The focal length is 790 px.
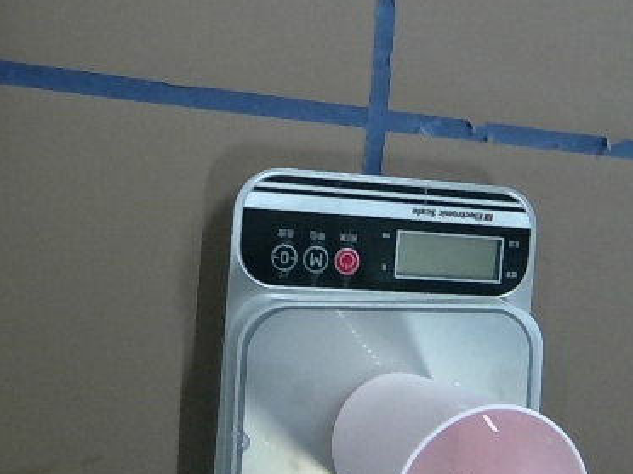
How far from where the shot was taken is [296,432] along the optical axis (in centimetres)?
34.3

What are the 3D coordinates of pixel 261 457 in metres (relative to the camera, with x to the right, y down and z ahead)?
(-0.023, 0.092, 0.339)

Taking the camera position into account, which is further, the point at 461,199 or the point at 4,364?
the point at 461,199

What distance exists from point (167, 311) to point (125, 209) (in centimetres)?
5.0

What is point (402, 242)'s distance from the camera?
365 mm

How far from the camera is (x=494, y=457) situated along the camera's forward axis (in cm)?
31.9

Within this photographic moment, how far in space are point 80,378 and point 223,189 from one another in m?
0.103

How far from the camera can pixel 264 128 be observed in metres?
0.359

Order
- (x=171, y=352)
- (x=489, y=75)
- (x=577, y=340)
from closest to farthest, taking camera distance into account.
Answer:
(x=171, y=352)
(x=489, y=75)
(x=577, y=340)

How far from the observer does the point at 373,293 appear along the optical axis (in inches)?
14.29

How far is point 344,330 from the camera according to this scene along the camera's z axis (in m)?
0.346

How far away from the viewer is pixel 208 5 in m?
0.345

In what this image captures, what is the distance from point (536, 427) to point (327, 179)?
133 millimetres

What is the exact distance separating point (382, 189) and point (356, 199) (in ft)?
0.043

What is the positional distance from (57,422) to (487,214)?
215 millimetres

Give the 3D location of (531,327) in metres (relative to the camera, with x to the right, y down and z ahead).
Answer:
(0.098, 0.041, 0.373)

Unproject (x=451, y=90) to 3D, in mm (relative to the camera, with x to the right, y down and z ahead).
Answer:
(66, -71, 386)

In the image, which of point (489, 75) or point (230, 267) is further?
point (489, 75)

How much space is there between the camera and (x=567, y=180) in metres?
0.411

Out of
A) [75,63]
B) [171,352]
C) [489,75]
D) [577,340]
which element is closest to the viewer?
[75,63]

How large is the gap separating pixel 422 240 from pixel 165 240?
0.383 ft

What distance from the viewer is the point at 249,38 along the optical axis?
35.2cm

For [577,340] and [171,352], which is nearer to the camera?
[171,352]
